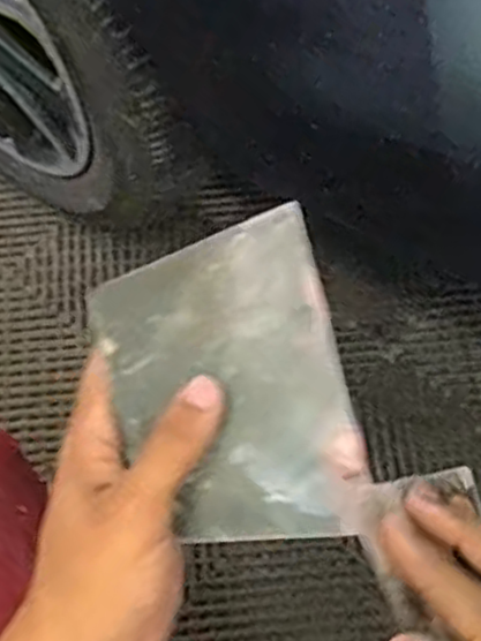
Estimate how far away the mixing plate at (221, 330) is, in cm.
36.4
